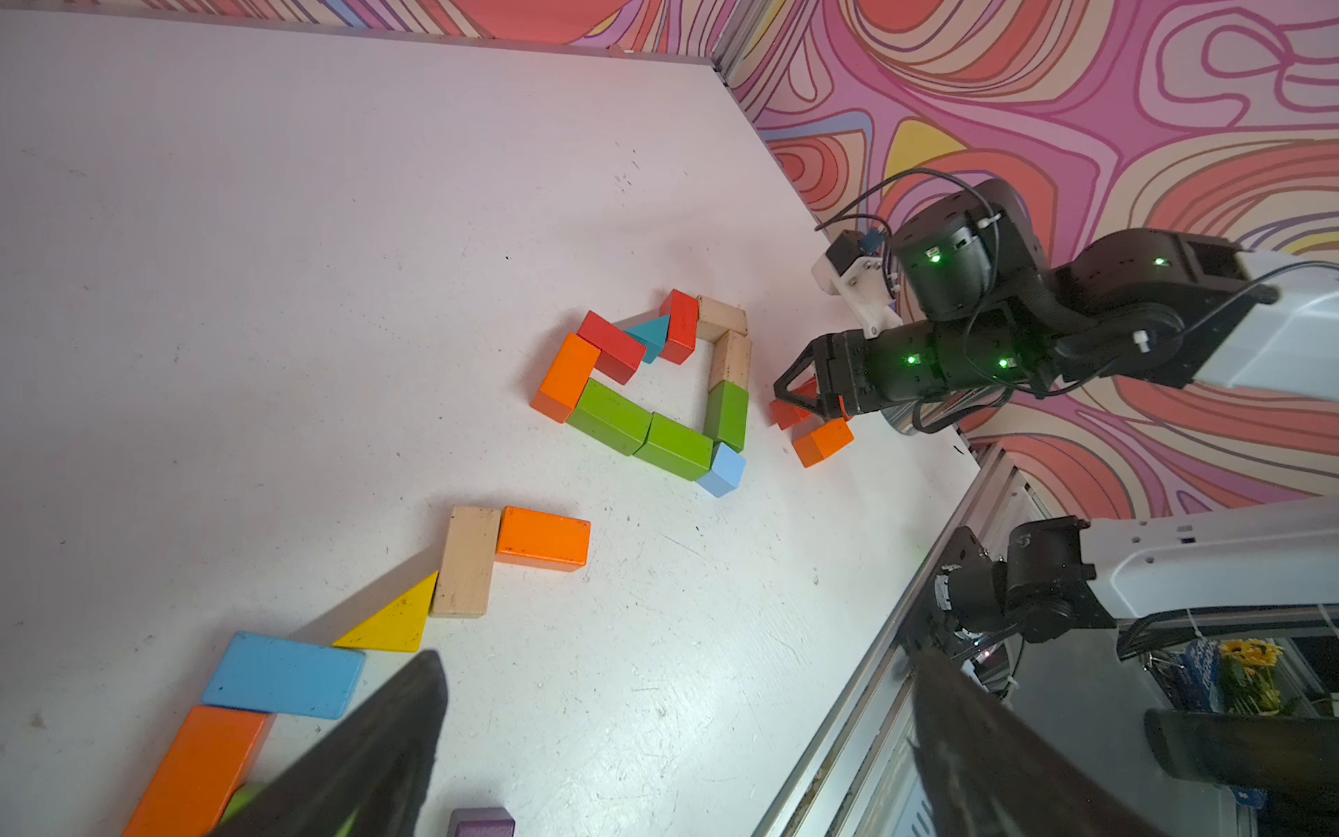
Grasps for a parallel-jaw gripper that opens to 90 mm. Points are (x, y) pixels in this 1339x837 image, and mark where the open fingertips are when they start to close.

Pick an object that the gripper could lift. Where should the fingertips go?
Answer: [[644, 315], [662, 375]]

